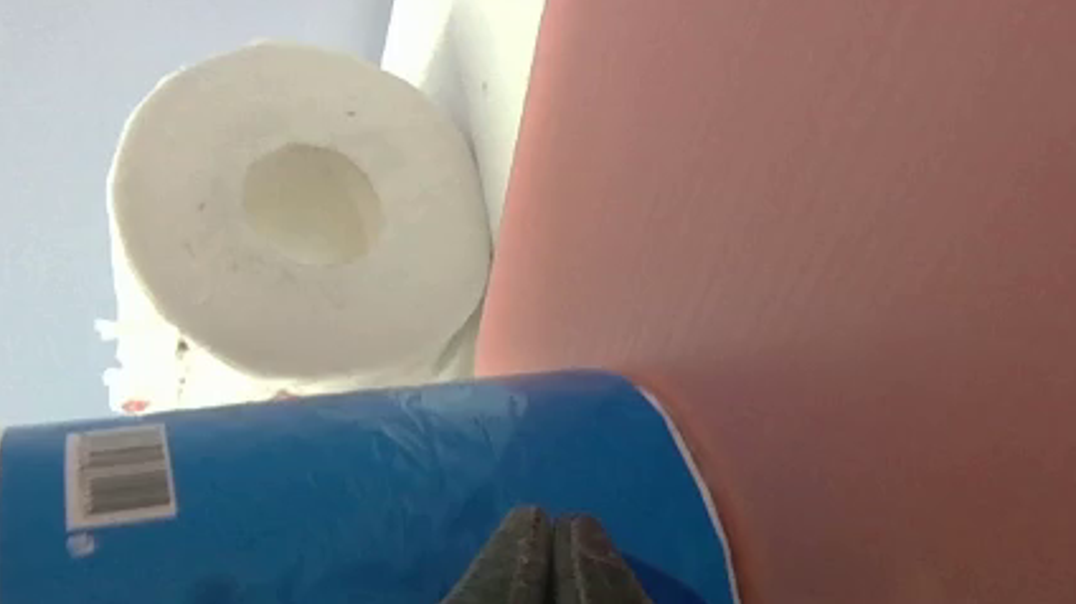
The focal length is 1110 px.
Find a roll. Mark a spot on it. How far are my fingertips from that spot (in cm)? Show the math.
Where the fingertips would meet: at (550, 530), depth ≈ 14.9 cm
Roll: at (300, 237), depth ≈ 32.6 cm
Ahead = object depth - fingertip depth = 32.6 - 14.9 = 17.7 cm
Right of the fingertips ≈ -7.8 cm
Down from the fingertips ≈ -6.5 cm
Straight-line distance = √(ahead² + right² + down²) = √(17.7² + (-7.8)² + (-6.5)²) = 20.4 cm
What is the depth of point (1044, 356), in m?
0.112
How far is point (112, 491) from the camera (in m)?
0.141
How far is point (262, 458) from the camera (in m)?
0.149
